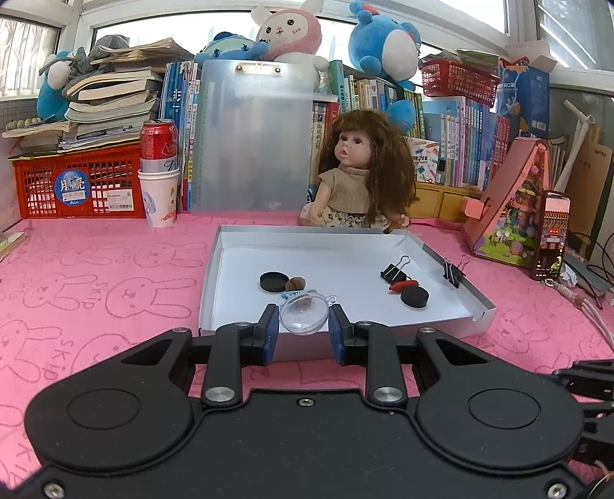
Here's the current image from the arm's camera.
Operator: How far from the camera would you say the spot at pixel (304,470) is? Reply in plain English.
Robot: I'd estimate 39 millimetres.
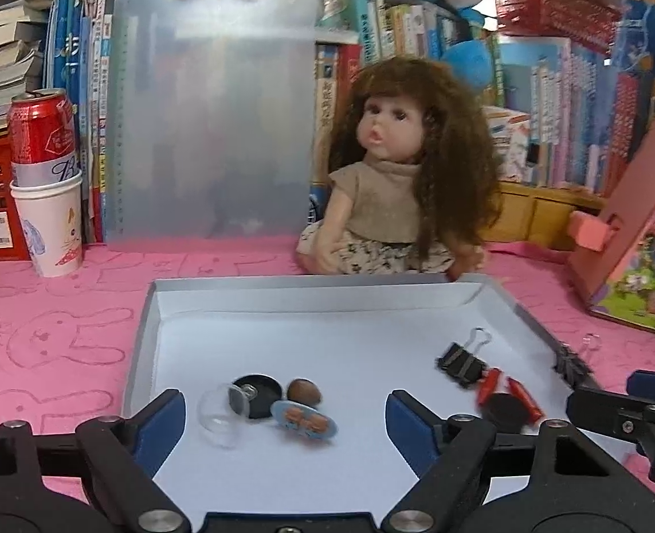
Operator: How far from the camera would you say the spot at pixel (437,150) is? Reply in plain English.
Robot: I'd estimate 382 millimetres.
